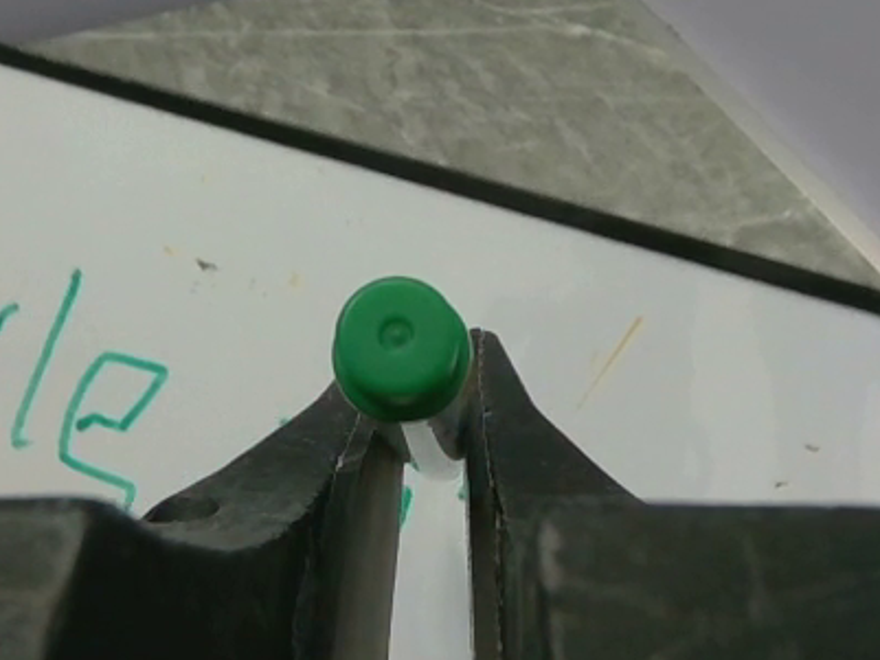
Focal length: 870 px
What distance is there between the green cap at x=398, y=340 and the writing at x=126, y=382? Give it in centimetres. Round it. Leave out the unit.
15
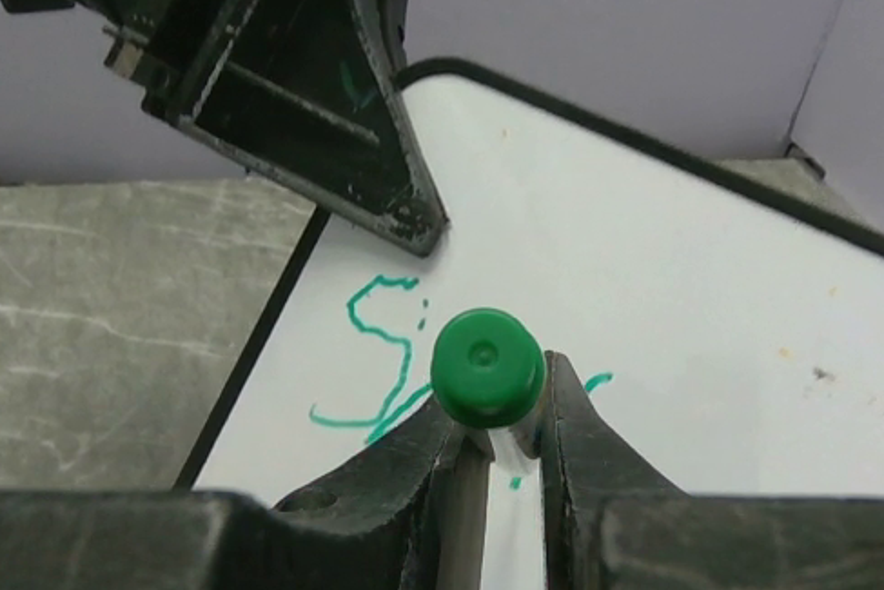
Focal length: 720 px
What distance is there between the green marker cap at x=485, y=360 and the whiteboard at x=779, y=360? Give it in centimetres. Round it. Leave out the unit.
12
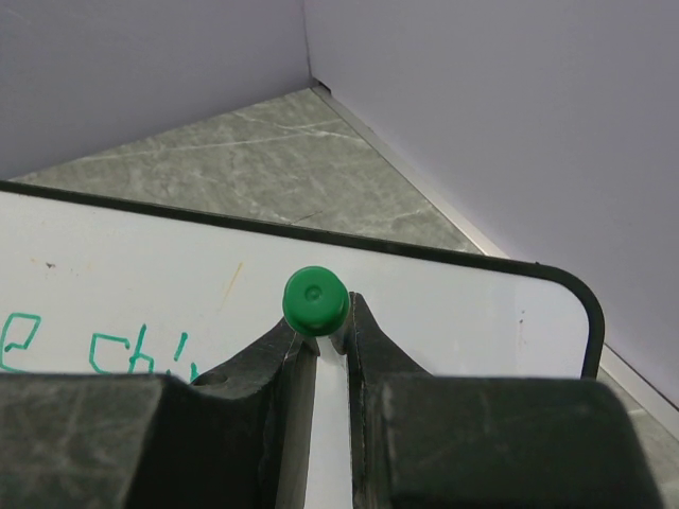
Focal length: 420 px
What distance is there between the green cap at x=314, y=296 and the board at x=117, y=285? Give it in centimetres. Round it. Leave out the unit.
17
